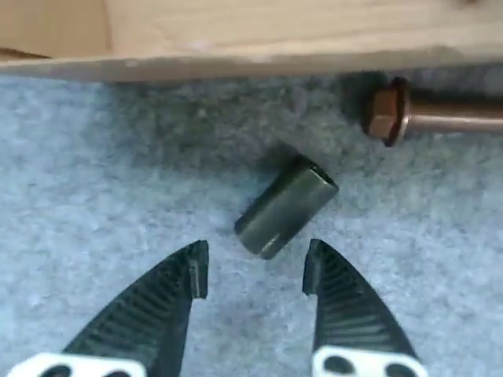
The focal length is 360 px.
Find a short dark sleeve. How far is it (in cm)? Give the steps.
Pixel: (288, 206)
Edges: (244, 245), (321, 169)
Apparent span = sqrt((321 - 244)^2 + (245 - 169)^2) = 108 px
Actual span: about 4.6 cm
Distance from the camera = focal length * actual span / apparent span = 360 * 4.6 / 108 = 15.3 cm
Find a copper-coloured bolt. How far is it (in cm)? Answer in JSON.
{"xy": [424, 115], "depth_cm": 12.1}
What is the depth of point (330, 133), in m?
0.139
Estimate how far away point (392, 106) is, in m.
0.123
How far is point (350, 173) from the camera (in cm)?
14.1
